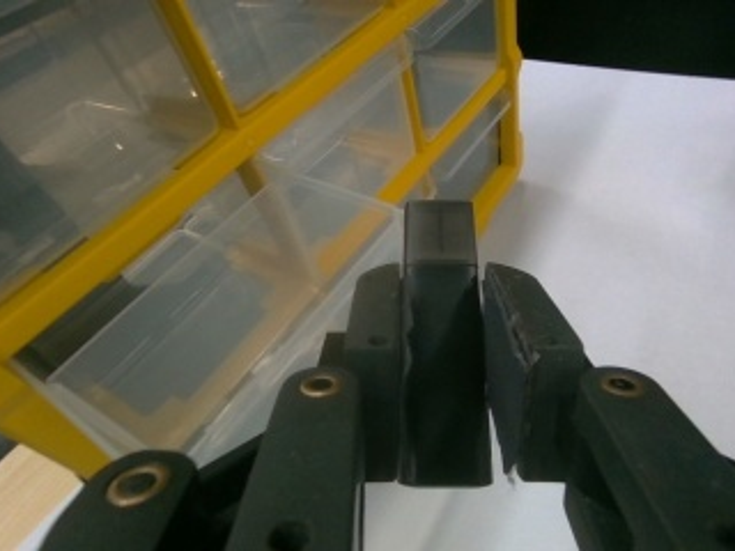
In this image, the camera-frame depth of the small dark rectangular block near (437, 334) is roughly 0.090 m.
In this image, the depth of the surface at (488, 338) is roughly 0.089 m.
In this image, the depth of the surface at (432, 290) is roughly 0.091 m.
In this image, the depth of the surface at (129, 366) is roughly 0.201 m.
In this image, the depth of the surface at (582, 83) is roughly 0.560 m.
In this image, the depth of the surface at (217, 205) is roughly 0.218 m.
